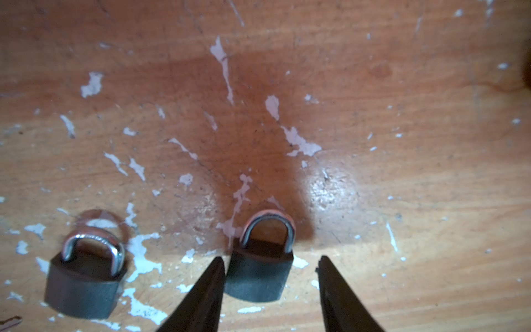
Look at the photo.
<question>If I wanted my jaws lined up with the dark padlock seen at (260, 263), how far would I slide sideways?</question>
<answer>0.4 centimeters left</answer>
